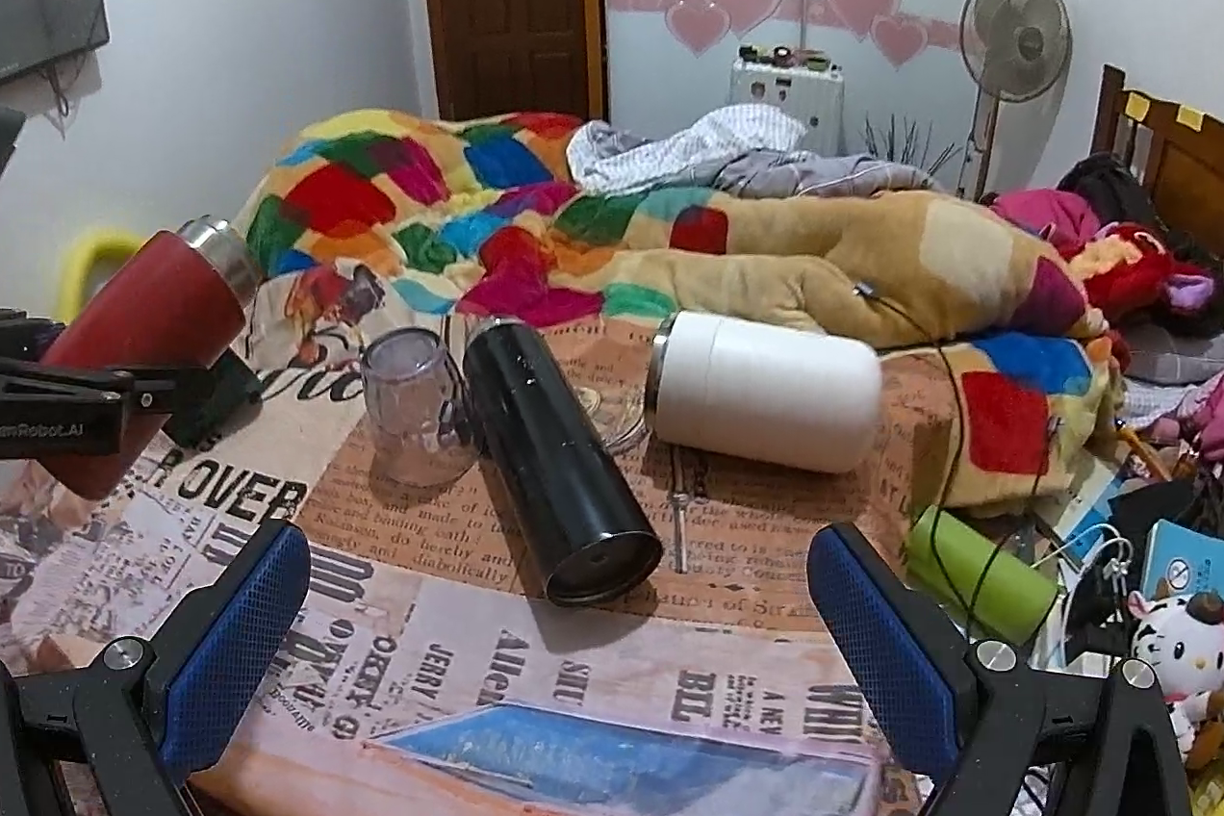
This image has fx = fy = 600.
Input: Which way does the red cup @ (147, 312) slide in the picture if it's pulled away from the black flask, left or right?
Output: left
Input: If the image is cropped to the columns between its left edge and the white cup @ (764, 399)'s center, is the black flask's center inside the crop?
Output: yes
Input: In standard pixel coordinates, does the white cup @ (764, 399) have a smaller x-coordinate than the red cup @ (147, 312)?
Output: no
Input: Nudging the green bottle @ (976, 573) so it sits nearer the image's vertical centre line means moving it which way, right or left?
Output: left
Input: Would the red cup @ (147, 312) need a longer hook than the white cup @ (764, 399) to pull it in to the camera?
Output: no
